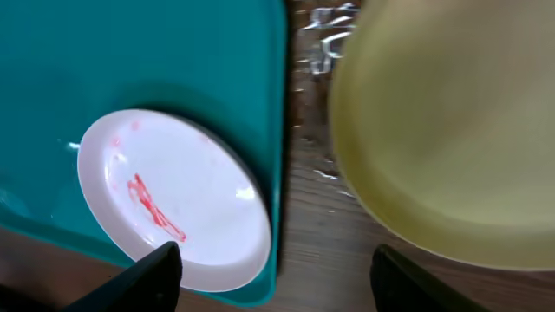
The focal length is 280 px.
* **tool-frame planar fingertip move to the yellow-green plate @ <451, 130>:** Right: 10.6 centimeters; up: 1.5 centimeters.
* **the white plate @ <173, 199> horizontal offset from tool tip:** Left: 9.6 centimeters.
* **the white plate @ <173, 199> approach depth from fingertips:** 15.0 centimeters.
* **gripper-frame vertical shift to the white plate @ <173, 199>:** Down: 7.7 centimeters.
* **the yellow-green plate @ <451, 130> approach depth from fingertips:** 8.8 centimeters.
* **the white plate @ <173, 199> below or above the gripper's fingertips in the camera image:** Above.
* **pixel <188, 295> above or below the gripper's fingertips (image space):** Below.
